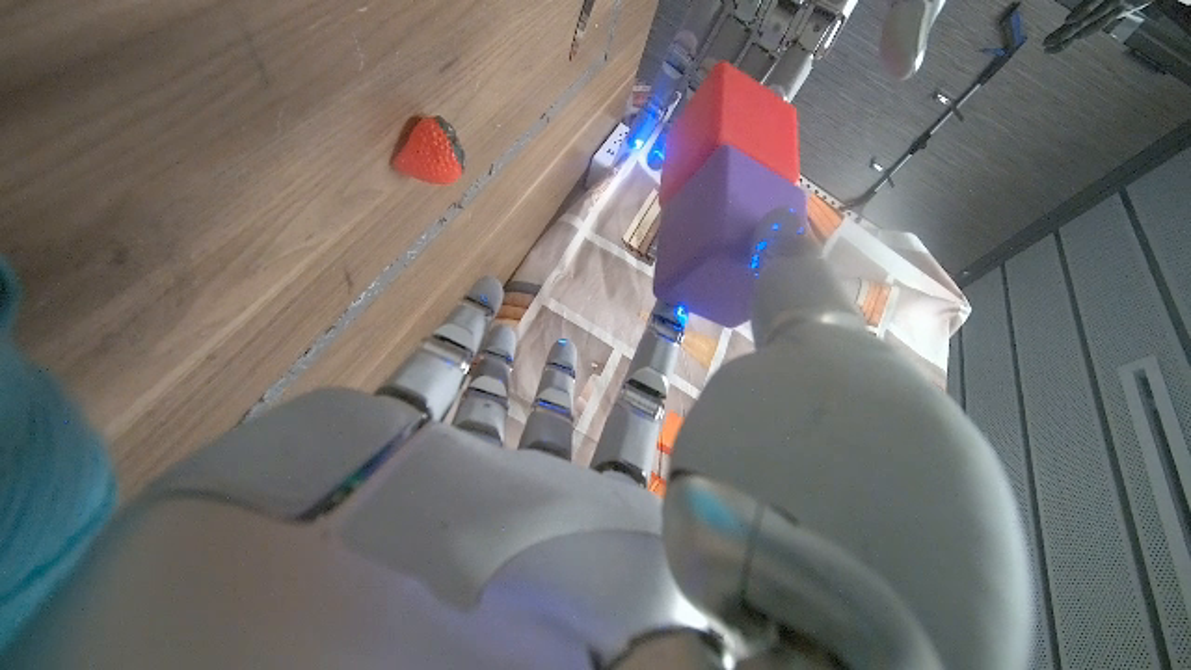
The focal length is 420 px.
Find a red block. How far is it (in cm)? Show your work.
Position in the image: (737, 114)
Edge pixels: (668, 136), (795, 117)
Size in the image = sqrt((795 - 668)**2 + (136 - 117)**2) = 128 px
Real size ~ 4.7 cm
Distance = focal length * real size / size in the image = 420 * 4.7 / 128 = 15.4 cm
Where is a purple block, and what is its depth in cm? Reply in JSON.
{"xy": [734, 192], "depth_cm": 12.8}
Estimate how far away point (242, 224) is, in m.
0.218
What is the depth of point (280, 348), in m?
0.287
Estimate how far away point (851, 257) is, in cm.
89.9
